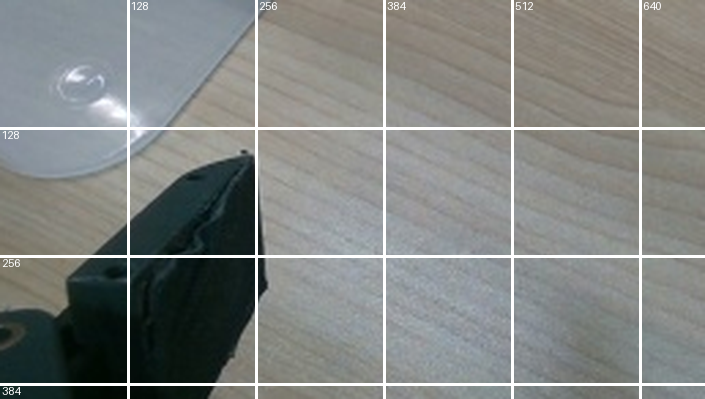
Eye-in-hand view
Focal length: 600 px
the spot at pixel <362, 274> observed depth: 142 millimetres
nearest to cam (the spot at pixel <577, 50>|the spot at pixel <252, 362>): The spot at pixel <252, 362>
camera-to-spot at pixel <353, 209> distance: 149 millimetres
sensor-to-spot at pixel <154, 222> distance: 78 millimetres
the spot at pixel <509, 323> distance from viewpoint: 135 millimetres
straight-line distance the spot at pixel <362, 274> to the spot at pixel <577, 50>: 87 millimetres
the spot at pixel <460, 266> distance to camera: 141 millimetres
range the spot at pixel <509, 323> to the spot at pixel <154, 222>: 86 millimetres
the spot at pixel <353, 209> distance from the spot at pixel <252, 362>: 41 millimetres
